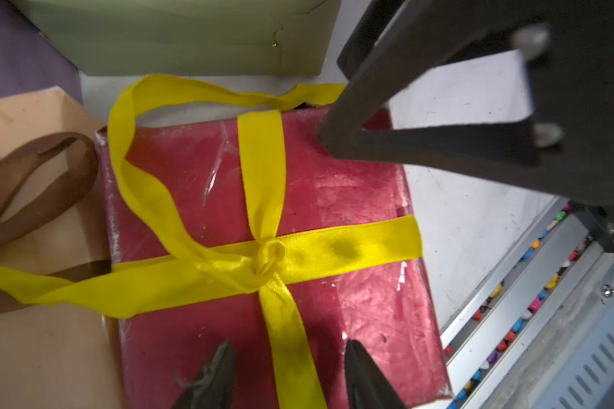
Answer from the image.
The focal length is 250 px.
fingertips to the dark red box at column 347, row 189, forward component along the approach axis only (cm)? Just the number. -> 4
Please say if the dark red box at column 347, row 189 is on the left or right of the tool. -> right
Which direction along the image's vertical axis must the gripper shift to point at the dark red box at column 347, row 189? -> up
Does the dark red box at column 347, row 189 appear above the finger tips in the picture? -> yes
